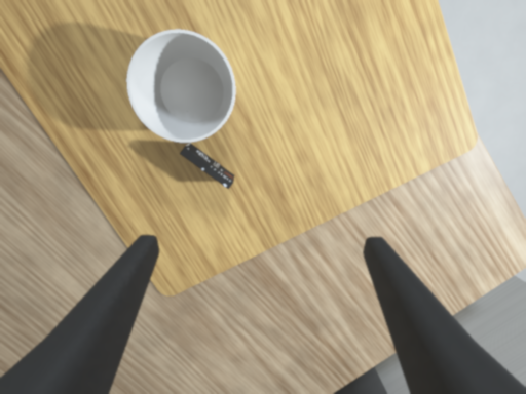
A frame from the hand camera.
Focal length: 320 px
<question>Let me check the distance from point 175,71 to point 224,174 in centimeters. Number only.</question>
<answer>11.2</answer>
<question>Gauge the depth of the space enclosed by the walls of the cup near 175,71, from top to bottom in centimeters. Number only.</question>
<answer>5.5</answer>
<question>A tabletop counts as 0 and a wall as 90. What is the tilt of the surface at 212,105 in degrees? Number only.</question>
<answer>0</answer>
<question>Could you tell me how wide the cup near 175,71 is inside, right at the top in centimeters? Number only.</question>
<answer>8.4</answer>
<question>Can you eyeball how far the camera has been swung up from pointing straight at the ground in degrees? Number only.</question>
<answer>16</answer>
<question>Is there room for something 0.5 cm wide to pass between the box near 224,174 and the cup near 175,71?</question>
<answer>Yes</answer>
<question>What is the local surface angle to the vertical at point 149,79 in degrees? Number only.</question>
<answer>16</answer>
